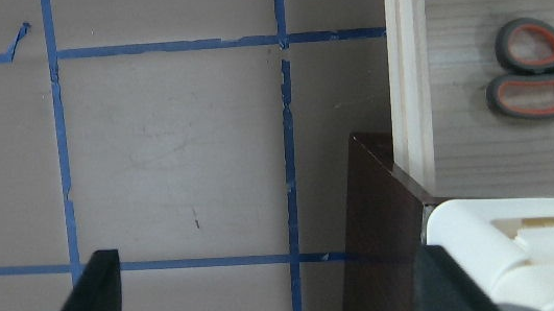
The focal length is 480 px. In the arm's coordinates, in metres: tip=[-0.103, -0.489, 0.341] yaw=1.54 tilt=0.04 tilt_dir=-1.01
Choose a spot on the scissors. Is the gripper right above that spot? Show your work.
Scissors: pixel (524, 93)
Going straight down, the gripper lands at: (251, 99)
Gap right in the picture ≈ 0.214 m
Gap up in the picture ≈ 0.022 m
Picture right, in the arm's axes = (cos(yaw), sin(yaw)) = (cos(1.54), sin(1.54)) = (0.031, 1.000)
Picture up, in the arm's axes = (-sin(yaw), cos(yaw)) = (-1.000, 0.031)
Move = gap right · picture right + gap up · picture up = 0.214 · (0.031, 1.000) + 0.022 · (-1.000, 0.031) = (-0.015, 0.215) m
New position = tip + move = (-0.103, -0.489) + (-0.015, 0.215) = (-0.118, -0.274) m
Distance to move = √((-0.015)² + 0.215²) = 0.216 m
Lined up (within 0.02 m)? 0.216 ≥ 0.02, so no
